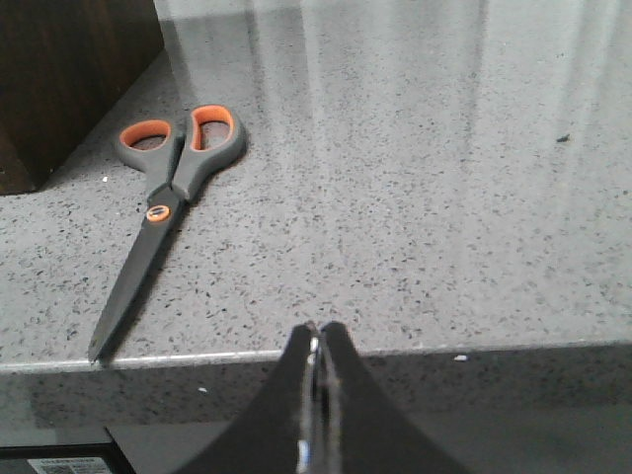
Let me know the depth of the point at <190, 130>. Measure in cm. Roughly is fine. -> ~30 cm
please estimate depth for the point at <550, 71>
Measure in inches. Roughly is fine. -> ~13 in
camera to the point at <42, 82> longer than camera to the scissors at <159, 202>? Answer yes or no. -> yes
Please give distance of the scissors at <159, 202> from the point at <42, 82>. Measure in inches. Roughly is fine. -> ~4 in
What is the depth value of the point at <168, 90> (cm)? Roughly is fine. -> ~38 cm
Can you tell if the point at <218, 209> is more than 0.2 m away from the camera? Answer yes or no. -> yes
